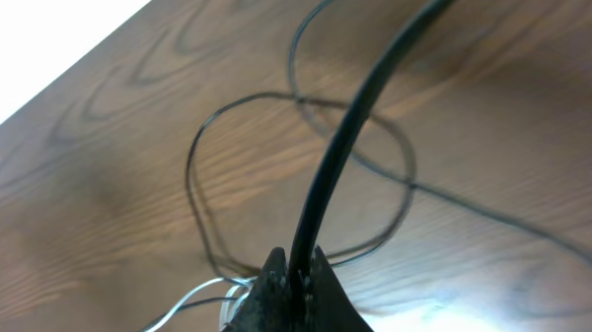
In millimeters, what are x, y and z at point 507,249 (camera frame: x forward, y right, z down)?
(306, 200, 79)

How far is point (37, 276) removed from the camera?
1.712 ft

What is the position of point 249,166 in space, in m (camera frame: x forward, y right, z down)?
(0.404, -0.059, 0.000)

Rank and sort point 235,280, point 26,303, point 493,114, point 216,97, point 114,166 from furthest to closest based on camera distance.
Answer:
point 26,303
point 114,166
point 216,97
point 235,280
point 493,114

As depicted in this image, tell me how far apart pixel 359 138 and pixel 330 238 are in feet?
0.39

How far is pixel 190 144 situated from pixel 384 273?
29.4 cm

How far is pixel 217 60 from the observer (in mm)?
434

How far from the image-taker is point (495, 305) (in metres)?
0.30

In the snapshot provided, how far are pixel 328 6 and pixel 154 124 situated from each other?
0.951 ft

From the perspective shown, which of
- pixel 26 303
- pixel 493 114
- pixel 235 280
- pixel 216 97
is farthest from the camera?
pixel 26 303

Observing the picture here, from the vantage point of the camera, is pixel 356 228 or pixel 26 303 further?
pixel 26 303

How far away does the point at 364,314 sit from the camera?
344mm

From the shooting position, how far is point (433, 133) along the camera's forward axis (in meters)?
0.34

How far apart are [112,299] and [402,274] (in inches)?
16.11

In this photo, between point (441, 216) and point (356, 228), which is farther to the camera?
point (356, 228)

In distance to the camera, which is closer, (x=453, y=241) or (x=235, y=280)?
(x=453, y=241)

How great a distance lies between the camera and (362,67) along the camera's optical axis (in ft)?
1.20

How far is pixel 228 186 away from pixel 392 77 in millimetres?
237

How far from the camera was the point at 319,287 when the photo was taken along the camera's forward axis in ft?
0.25

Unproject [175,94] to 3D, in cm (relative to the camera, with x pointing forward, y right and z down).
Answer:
(45.4, -17.3, -10.3)

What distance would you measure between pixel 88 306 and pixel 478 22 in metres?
0.64

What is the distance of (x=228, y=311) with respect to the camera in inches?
15.68

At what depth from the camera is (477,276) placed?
0.31 metres
